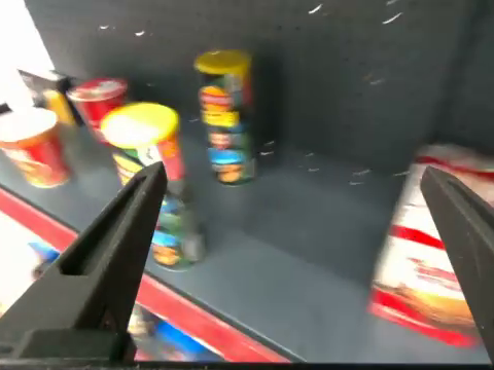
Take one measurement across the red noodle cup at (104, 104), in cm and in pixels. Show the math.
Physical size: about 8.3 cm
Opposite edges: (84, 118), (127, 90)
Size in the image = sqrt((127 - 84)^2 + (118 - 90)^2) = 51 px
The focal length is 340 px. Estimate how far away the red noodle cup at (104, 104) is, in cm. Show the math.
Depth = focal length * physical size / size in the image = 340 * 8.3 / 51 = 55.3 cm
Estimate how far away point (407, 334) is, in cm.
36.8
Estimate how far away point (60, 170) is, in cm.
57.0
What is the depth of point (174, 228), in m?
0.392
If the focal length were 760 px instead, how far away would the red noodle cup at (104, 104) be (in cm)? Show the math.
Depth = focal length * physical size / size in the image = 760 * 8.3 / 51 = 123.7 cm
